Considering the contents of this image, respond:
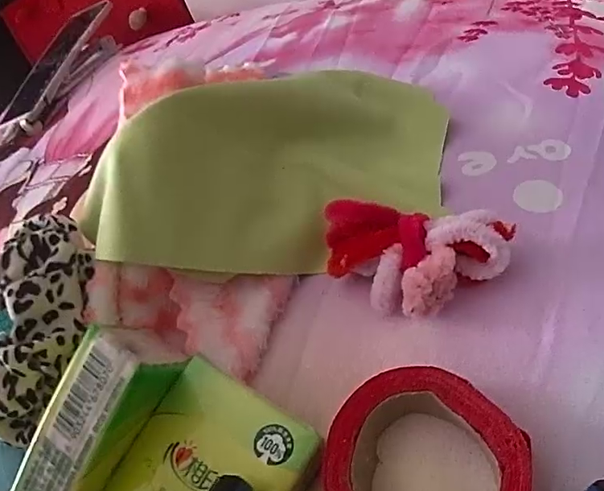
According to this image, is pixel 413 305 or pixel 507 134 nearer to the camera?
pixel 413 305

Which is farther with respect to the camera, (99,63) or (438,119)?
(99,63)

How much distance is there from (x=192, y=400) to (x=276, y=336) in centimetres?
4.3

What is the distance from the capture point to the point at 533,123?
0.655 ft

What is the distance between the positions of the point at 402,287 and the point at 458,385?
0.034 meters

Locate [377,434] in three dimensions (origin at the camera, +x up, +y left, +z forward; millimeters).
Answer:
(-52, -20, 129)

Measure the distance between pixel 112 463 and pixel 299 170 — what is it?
4.62 inches

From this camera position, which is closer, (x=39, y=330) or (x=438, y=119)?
(x=39, y=330)

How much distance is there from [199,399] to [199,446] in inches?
0.52

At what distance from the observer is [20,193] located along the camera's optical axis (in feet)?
1.102

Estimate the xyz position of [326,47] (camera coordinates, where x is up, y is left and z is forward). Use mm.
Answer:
(131, -10, 308)

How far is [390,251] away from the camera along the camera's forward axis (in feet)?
0.489

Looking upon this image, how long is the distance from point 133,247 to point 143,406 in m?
0.050

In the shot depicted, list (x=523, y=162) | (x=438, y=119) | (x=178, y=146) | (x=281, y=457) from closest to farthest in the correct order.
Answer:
(x=281, y=457) → (x=178, y=146) → (x=523, y=162) → (x=438, y=119)

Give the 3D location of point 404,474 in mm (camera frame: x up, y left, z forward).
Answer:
(-61, -27, 121)

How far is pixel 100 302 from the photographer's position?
0.525 ft

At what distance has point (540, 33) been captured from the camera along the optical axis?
9.99 inches

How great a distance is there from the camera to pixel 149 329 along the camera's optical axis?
165 millimetres

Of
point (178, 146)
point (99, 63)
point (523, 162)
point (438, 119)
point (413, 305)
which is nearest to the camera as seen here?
point (413, 305)

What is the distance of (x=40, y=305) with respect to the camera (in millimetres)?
152

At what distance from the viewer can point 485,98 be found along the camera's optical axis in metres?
0.221

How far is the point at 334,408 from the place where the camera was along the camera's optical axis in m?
0.141

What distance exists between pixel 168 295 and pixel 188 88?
7.1cm
